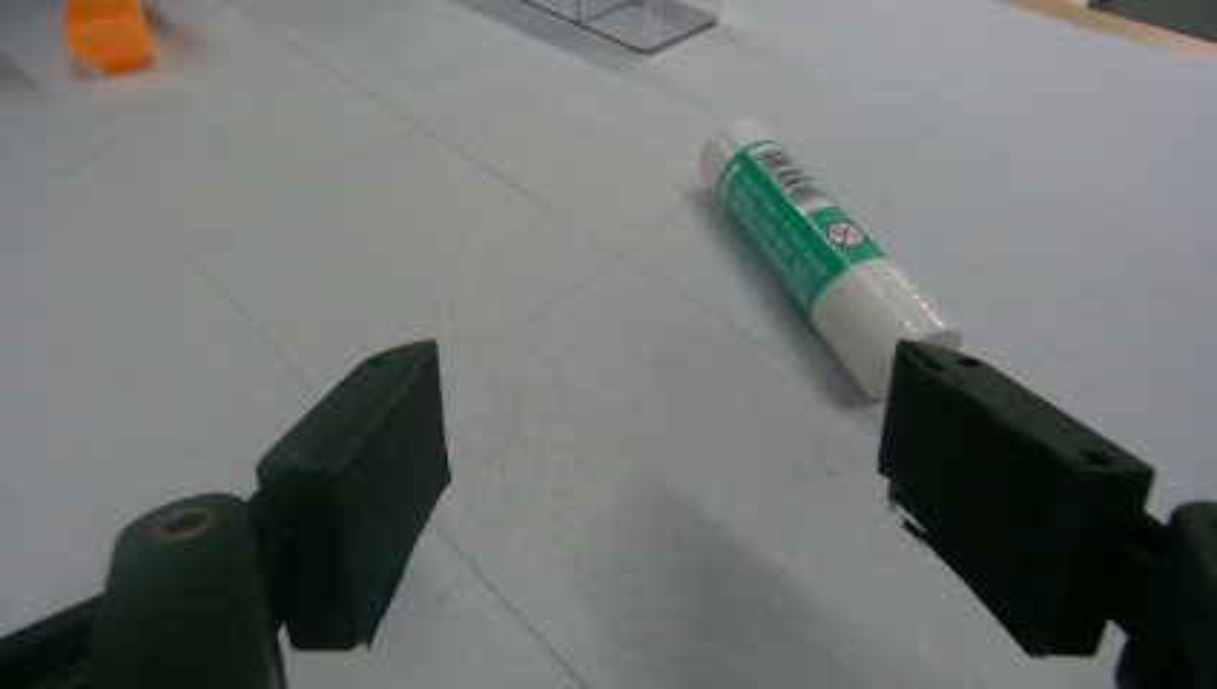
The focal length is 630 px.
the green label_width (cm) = 2.2
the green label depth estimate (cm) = 16.6
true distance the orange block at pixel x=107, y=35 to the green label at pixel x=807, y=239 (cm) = 27.6
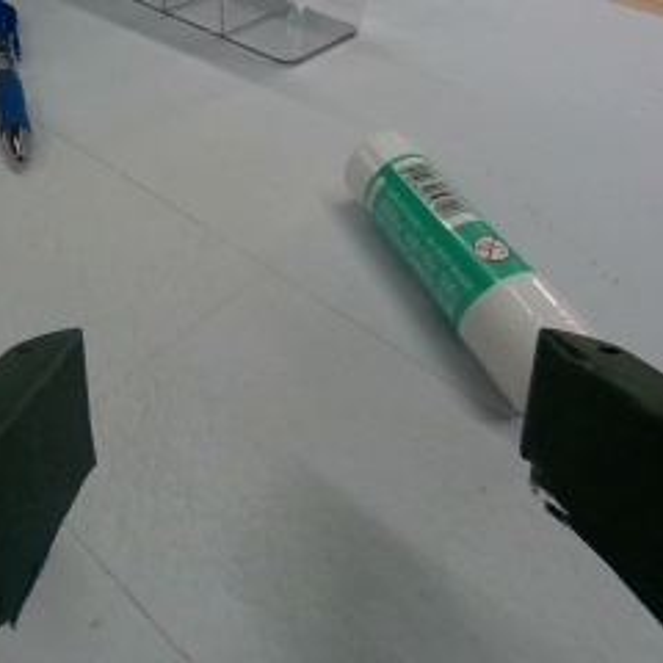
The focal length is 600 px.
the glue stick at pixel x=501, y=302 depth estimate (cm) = 14.9
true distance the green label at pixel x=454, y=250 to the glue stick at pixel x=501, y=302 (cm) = 2.1
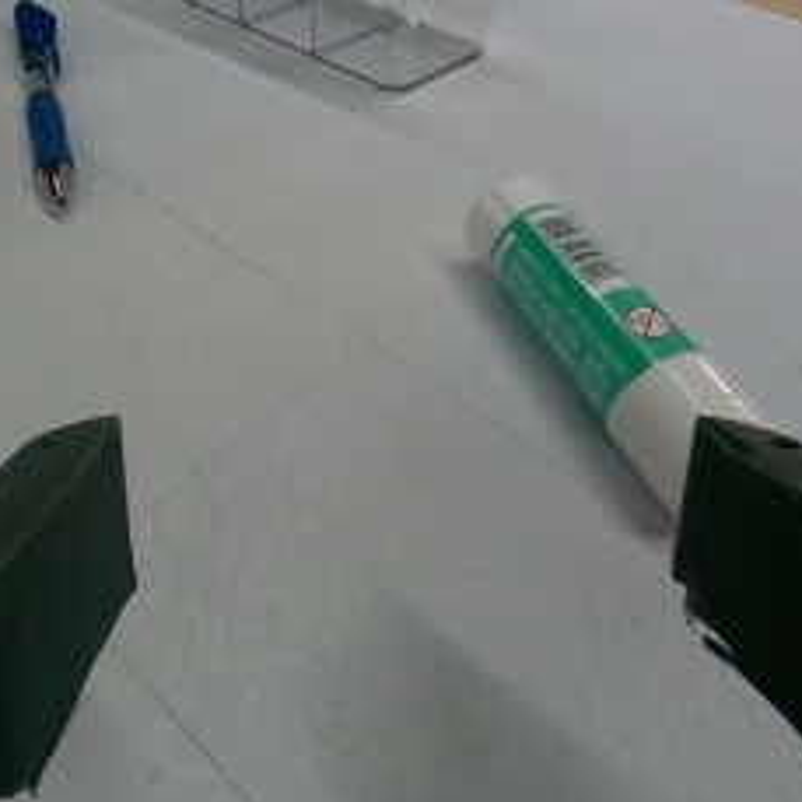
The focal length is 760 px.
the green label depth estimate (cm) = 16.3
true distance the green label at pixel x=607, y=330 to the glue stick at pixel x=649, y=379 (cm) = 1.5
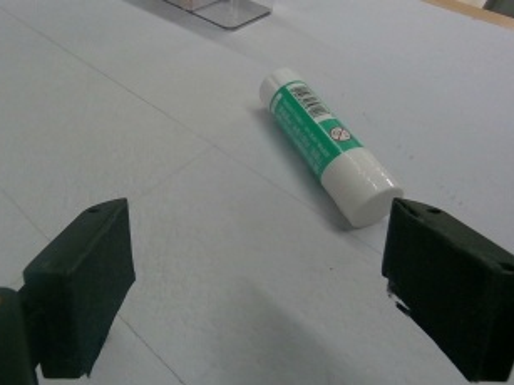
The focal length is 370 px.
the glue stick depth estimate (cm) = 15.2
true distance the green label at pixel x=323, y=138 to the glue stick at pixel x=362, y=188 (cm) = 3.1
